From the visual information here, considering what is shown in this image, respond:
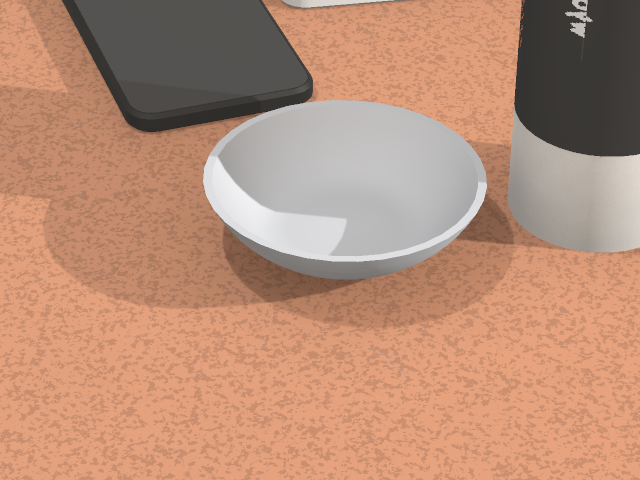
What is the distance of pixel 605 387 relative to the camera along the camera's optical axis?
30.97 inches

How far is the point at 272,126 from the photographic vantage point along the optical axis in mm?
867

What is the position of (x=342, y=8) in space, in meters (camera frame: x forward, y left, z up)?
(0.975, -0.009, 0.092)

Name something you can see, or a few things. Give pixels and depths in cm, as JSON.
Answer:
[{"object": "bowl", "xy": [344, 187], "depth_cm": 86.8}]

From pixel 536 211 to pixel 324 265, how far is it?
8.8 centimetres

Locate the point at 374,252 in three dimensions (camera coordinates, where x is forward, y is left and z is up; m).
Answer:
(0.837, -0.019, -0.004)

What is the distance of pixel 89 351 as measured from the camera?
0.798m

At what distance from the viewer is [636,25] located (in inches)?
31.18

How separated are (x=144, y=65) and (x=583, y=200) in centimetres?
18.7

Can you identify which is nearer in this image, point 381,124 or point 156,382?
point 156,382

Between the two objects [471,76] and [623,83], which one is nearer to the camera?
[623,83]

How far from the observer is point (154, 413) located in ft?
2.536

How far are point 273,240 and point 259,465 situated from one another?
0.111 meters

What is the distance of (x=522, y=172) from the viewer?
33.31 inches

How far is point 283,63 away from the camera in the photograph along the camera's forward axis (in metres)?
0.926

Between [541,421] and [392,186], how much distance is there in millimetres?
128

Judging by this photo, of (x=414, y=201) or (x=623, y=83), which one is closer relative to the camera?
(x=623, y=83)

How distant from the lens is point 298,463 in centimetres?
75.5
